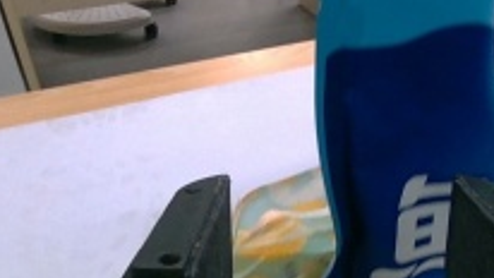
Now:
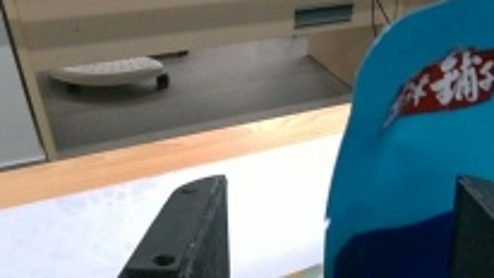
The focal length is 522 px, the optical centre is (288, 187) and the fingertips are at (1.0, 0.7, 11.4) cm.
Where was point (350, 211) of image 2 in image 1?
[341, 18]
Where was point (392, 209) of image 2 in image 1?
[382, 23]
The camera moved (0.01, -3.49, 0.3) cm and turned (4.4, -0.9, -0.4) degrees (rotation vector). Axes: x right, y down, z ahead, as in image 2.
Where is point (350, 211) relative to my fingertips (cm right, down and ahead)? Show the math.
Match in image 1: (341, 18)
Lens distortion: small
Without the rotation = (341, 18) rotated by (-4.4, 0.9, 0.4) degrees = (349, 61)
Shift in y = 61 − 211 = -150 px
Pixels from centre = 61 − 187 = -126 px
Depth = (focal length × move down − pixels from centre × move ahead) / shift = (522 × (-3.49) − (-126) × 0.3) / (-150) = (-1821.78 − (-37.8)) / (-150) = -1783.98 / (-150) = 11.9 cm
Right of the camera = (x − centre x) × depth / focal length = (350 − 288) × 11.9 / 522 = 1.4 cm
Down from the camera = (y − centre y) × depth / focal length = (211 − 187) × 11.9 / 522 = 0.5 cm
Offset = (right, down, depth) − fingertips = (1.4, 0.5, 11.9) − (1.0, 0.7, 11.4) = (0.4, -0.2, 0.5) cm
Would the fingertips close on that exact spot? maybe
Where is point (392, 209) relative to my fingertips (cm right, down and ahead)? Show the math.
Match in image 1: (382, 23)
Lens distortion: small
Without the rotation = (382, 23) rotated by (-4.4, 0.9, 0.4) degrees = (389, 66)
Shift in y = 66 − 209 = -143 px
Pixels from centre = 66 − 187 = -121 px
Depth = (focal length × move down − pixels from centre × move ahead) / shift = (522 × (-3.49) − (-121) × 0.3) / (-143) = (-1821.78 − (-36.3)) / (-143) = -1785.48 / (-143) = 12.5 cm
Right of the camera = (x − centre x) × depth / focal length = (392 − 288) × 12.5 / 522 = 2.5 cm
Down from the camera = (y − centre y) × depth / focal length = (209 − 187) × 12.5 / 522 = 0.5 cm
Offset = (right, down, depth) − fingertips = (2.5, 0.5, 12.5) − (1.0, 0.7, 11.4) = (1.5, -0.2, 1.1) cm
Would the fingertips close on that exact spot? maybe
